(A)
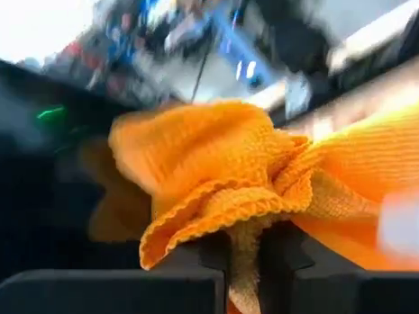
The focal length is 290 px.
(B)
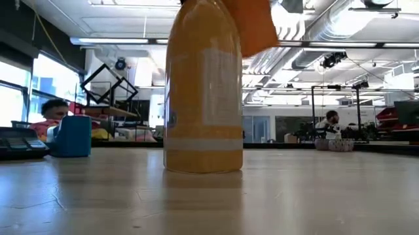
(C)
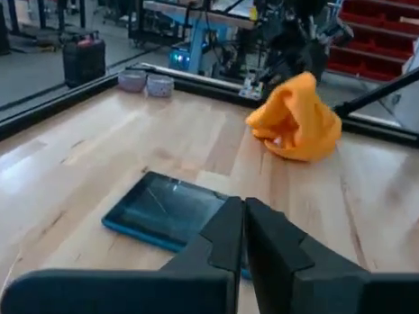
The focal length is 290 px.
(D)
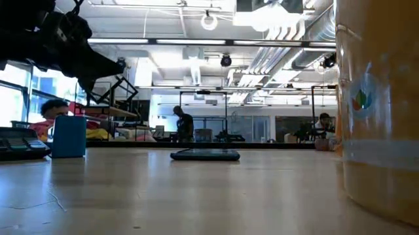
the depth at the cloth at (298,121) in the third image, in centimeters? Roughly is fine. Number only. 48
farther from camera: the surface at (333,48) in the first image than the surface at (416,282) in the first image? Yes.
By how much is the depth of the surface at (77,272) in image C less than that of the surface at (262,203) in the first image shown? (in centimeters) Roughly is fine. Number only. 4
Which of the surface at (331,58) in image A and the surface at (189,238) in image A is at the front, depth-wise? surface at (189,238) in image A
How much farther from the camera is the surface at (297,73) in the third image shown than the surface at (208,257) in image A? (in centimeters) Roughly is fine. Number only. 48
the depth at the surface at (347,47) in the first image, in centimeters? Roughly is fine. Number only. 48
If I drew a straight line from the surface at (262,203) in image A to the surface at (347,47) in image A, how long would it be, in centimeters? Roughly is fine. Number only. 49
